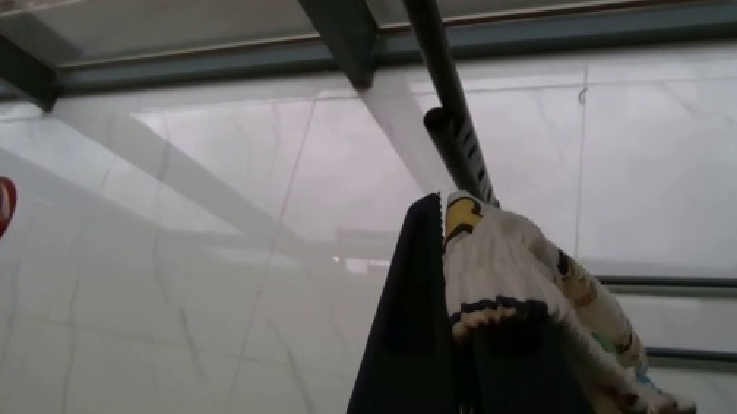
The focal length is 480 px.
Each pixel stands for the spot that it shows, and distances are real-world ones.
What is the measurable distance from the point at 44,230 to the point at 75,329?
44.8 cm

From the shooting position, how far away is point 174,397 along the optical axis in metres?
1.21

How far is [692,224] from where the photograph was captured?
3.063 ft

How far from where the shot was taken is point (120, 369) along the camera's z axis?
1310mm

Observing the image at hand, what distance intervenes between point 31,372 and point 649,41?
1.90 m

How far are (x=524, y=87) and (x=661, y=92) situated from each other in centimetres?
31.8

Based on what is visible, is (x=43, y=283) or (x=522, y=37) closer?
(x=522, y=37)

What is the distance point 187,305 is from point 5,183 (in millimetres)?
1072

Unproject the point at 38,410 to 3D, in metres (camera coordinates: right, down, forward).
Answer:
(-0.905, 0.562, 1.344)

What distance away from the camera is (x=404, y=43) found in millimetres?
1342

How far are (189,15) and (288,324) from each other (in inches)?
39.61

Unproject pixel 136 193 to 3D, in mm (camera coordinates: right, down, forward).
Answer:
(-748, -40, 1589)

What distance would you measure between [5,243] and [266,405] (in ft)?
4.08

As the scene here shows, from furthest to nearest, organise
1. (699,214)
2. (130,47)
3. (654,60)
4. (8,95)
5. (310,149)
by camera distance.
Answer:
(8,95) → (130,47) → (310,149) → (654,60) → (699,214)

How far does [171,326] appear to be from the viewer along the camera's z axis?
1.32 meters

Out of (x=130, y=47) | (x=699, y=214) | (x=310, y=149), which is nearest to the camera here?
(x=699, y=214)

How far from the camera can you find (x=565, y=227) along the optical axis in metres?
1.03

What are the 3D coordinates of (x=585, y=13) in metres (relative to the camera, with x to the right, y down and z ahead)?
(0.541, -0.480, 1.154)

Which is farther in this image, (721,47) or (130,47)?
(130,47)

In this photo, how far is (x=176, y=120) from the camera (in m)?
1.66

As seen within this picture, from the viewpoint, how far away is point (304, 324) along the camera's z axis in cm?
117.3

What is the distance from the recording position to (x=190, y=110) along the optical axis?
65.00 inches

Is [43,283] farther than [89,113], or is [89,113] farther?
[89,113]
